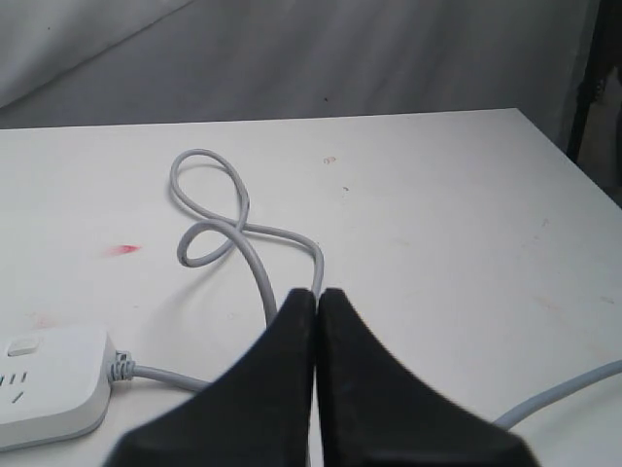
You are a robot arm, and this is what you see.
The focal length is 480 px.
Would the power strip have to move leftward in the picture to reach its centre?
No
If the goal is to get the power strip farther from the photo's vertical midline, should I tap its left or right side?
Right
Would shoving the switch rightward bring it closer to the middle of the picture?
Yes
